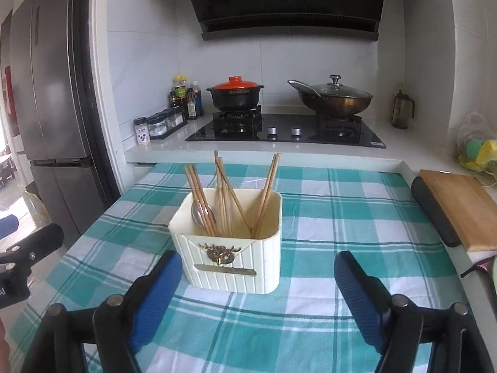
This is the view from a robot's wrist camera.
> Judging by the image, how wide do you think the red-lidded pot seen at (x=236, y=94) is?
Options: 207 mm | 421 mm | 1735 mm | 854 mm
207 mm
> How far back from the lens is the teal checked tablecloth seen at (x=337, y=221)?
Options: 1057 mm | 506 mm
506 mm
